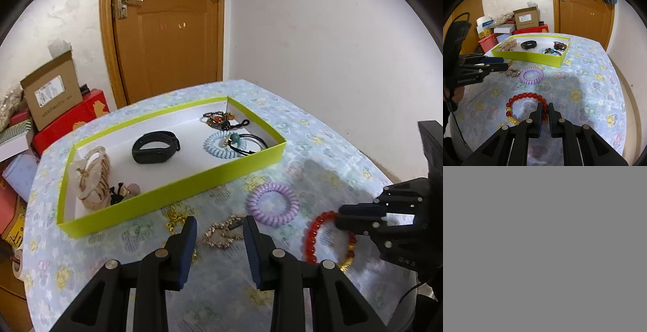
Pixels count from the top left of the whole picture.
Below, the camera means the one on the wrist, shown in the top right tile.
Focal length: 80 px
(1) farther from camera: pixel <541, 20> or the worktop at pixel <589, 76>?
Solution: pixel <541, 20>
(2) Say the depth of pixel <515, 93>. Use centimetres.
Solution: about 15.0 centimetres
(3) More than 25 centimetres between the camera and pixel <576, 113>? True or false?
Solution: false
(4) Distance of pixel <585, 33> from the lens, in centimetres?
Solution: about 78.8 centimetres
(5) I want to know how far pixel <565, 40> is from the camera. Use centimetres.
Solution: about 24.9 centimetres
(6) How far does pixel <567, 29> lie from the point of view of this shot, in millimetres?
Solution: about 776 millimetres
